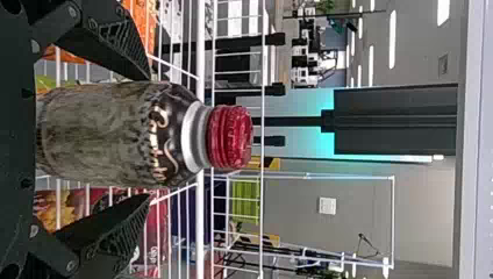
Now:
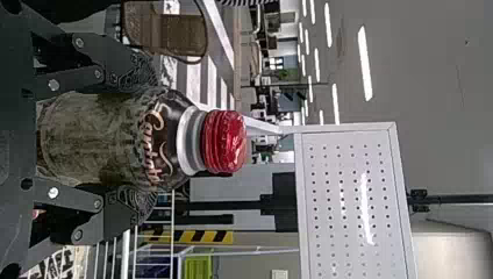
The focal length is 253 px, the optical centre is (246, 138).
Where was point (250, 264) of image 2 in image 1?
[297, 191]
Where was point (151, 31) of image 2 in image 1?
out of view
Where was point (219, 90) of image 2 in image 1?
[260, 19]
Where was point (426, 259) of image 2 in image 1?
out of view
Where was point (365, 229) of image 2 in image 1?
out of view
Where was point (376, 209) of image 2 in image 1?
out of view
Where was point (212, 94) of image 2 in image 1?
[253, 23]
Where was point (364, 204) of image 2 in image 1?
out of view
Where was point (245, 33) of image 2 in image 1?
out of view
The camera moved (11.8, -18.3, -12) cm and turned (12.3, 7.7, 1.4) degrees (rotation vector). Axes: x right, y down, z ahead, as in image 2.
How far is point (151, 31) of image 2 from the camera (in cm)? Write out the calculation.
Same point in image 1: out of view, so can't triangulate
Depth by eye ≈ 172.8 cm
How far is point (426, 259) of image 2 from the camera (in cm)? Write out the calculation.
Same point in image 1: out of view, so can't triangulate
Depth by eye ≈ 182.5 cm
